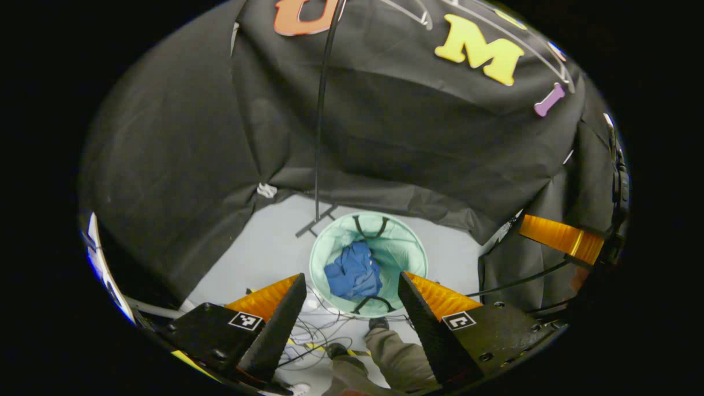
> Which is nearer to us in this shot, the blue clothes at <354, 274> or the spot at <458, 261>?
blue clothes at <354, 274>
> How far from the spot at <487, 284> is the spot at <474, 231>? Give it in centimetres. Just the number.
43.9
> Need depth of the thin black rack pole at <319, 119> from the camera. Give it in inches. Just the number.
20.1
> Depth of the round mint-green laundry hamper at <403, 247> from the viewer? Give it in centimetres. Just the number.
56.3
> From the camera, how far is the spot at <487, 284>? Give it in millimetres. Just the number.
716
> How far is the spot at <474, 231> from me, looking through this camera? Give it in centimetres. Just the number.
102.7
